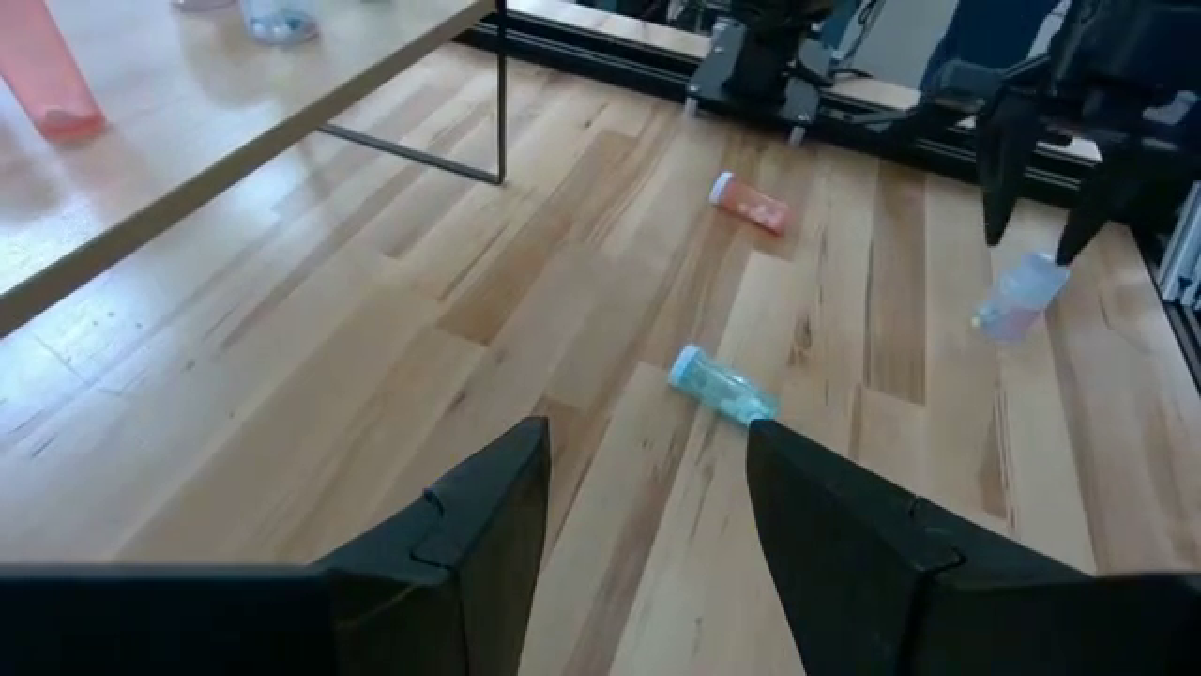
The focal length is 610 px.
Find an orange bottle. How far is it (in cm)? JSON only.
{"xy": [732, 194], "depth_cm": 48.7}
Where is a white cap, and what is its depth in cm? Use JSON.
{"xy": [689, 350], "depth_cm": 35.4}
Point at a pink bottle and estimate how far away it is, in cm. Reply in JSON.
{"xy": [40, 72], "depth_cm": 22.2}
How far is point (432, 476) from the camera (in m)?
0.312
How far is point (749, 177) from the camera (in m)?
0.531
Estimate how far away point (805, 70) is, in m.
0.575
